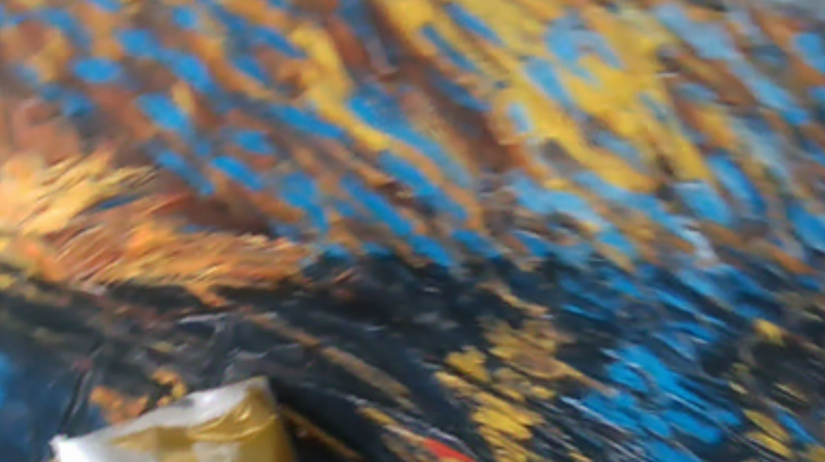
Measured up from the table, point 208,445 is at 5 centimetres.
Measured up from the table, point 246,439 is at 5 centimetres.
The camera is 41 centimetres above the table.
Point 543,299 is 0 centimetres above the table.
